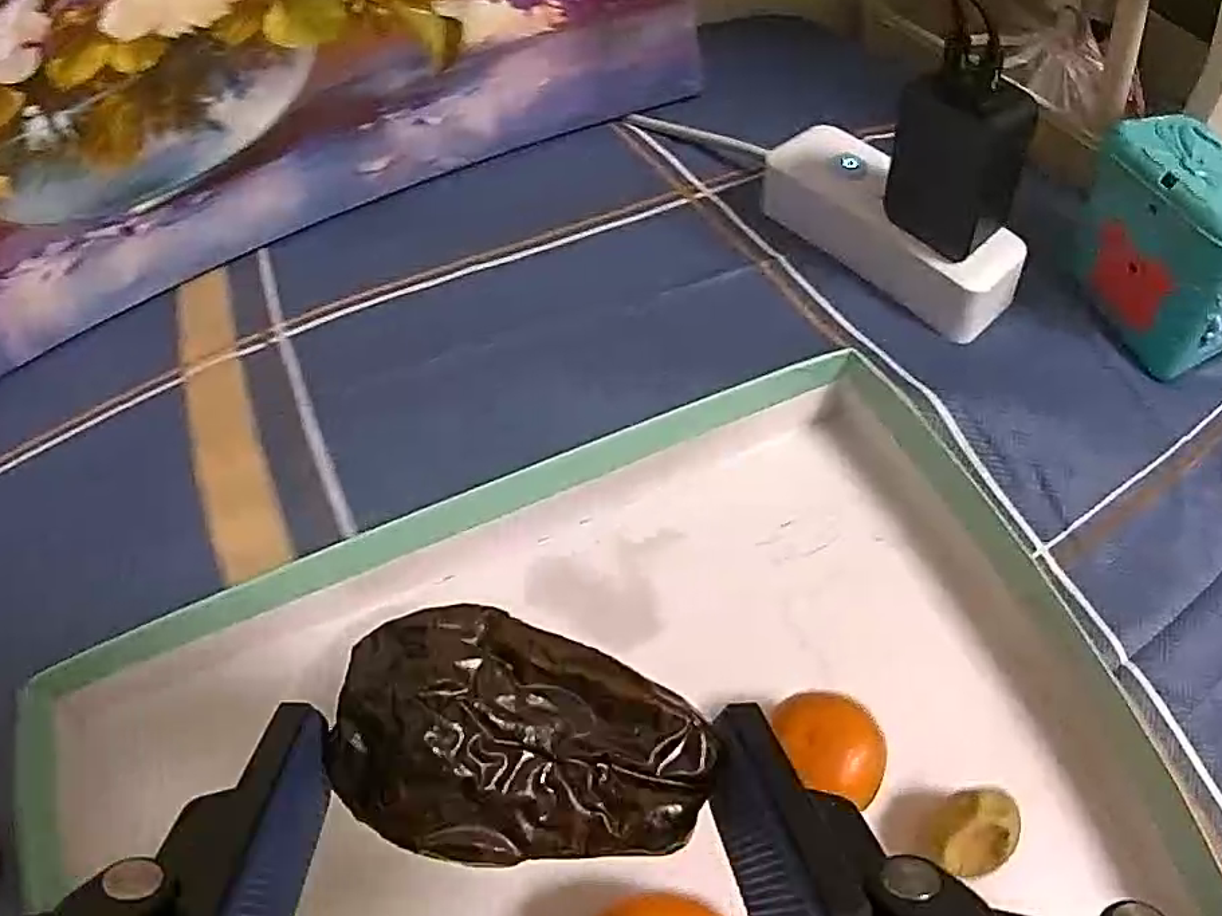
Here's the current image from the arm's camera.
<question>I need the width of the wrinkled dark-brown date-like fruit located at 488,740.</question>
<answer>33mm</answer>
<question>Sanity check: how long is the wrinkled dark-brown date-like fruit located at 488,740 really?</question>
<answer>53mm</answer>
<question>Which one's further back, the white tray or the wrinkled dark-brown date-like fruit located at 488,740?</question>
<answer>the white tray</answer>
